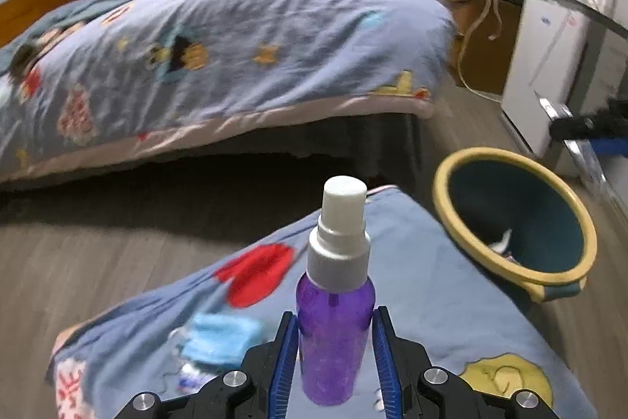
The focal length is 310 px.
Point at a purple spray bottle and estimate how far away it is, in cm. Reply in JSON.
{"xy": [335, 288], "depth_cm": 10.0}
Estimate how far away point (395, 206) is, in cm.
38.7
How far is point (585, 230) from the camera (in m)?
0.345
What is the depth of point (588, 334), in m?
0.499
